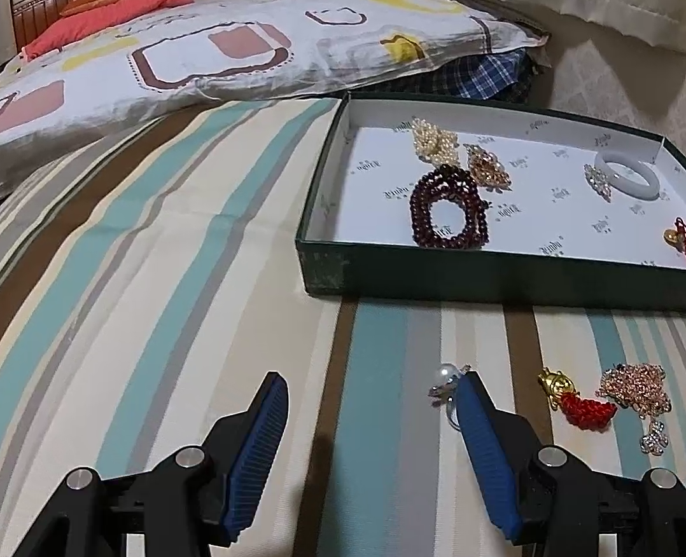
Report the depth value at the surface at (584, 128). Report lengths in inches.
approximately 12 inches

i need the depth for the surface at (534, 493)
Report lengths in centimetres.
approximately 6 centimetres

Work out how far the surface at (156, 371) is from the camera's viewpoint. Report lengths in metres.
approximately 0.17 metres

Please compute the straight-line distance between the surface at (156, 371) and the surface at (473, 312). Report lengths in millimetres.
approximately 156 millimetres

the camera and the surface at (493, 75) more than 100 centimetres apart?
nope

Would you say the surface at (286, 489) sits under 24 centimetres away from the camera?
yep

